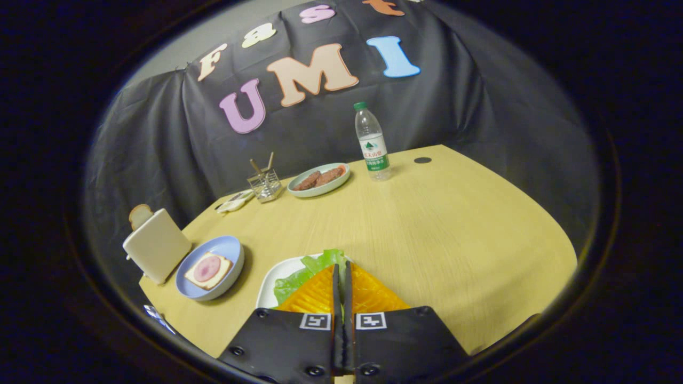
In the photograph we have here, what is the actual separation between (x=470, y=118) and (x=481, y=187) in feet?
1.833

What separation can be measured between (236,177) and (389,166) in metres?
0.914

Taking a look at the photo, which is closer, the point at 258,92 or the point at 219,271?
the point at 219,271

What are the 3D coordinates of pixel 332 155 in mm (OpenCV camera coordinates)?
(-63, -238, 808)

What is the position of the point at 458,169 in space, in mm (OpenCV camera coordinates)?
(302, -90, 394)

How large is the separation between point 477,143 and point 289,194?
34.40 inches

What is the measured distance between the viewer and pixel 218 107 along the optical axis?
0.700 meters

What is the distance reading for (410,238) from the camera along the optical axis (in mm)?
253

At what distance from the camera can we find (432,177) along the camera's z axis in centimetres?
40.1

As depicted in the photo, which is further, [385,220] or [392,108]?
[392,108]

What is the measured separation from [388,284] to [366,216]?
0.574ft

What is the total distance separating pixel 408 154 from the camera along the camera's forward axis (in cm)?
61.0

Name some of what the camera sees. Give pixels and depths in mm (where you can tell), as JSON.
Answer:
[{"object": "white tray", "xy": [269, 285], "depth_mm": 220}, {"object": "lettuce", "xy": [307, 269]}]

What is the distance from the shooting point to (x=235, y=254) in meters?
0.303

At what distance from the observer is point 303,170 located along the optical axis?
34.22 inches

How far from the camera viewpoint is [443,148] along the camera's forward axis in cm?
57.4

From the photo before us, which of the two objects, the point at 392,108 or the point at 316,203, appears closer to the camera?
the point at 316,203

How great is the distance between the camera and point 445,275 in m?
0.171
